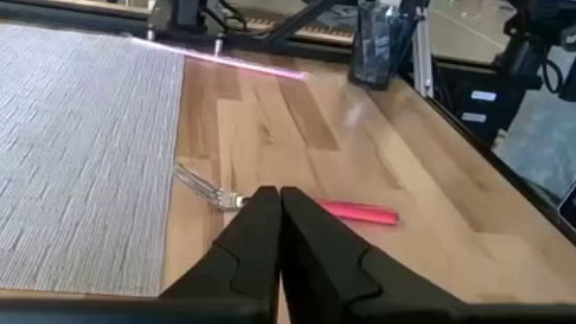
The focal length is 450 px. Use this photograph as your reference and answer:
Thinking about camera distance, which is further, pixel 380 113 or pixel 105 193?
pixel 380 113

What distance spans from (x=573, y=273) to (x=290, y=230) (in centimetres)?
39.0

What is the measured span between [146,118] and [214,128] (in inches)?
2.85

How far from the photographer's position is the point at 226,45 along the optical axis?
2.364ft

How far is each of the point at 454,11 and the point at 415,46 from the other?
3.023 meters

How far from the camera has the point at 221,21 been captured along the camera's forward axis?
2.352 ft

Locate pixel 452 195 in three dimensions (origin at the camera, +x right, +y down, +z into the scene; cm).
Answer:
(16.0, 3.2, 46.1)

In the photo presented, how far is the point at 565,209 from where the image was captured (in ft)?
1.447

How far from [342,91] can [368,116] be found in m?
0.076

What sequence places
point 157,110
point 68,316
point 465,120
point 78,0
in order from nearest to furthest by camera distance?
point 68,316 → point 157,110 → point 78,0 → point 465,120

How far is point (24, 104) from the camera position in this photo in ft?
1.402

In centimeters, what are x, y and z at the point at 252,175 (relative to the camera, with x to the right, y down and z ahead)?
(-3.4, 1.2, 41.4)

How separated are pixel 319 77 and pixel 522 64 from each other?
1.307 ft

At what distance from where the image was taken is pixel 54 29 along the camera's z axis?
24.74 inches

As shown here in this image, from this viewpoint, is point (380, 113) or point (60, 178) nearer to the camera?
point (60, 178)

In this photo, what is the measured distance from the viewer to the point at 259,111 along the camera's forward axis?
1.746 ft

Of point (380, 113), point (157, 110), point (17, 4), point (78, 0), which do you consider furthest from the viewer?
point (78, 0)

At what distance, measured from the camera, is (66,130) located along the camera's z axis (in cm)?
40.7

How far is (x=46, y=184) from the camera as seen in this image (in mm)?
337

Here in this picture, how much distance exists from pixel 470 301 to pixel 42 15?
0.682 metres

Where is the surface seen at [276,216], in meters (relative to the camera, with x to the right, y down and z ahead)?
(-0.003, 0.010, 0.089)

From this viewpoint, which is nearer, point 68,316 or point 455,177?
point 68,316

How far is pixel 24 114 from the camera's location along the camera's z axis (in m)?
0.412
